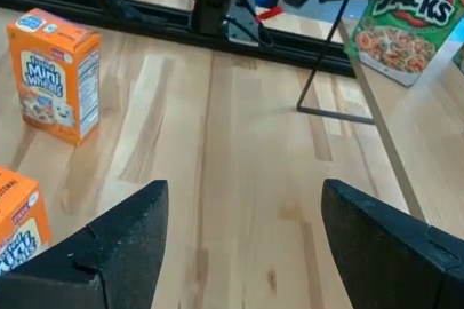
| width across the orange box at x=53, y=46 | 3.2 inches |
